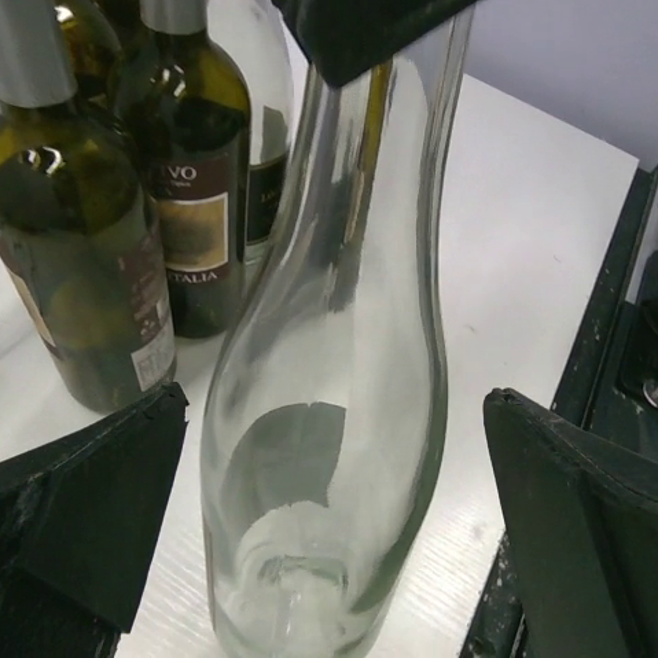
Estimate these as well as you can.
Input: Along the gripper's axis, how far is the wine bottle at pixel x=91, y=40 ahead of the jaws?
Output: About 0.204 metres along the axis.
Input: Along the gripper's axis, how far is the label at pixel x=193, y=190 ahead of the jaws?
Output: About 0.162 metres along the axis.
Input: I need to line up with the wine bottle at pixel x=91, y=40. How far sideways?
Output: Maybe 0.128 metres left.
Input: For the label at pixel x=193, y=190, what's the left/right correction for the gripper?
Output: It comes to 0.082 metres left.
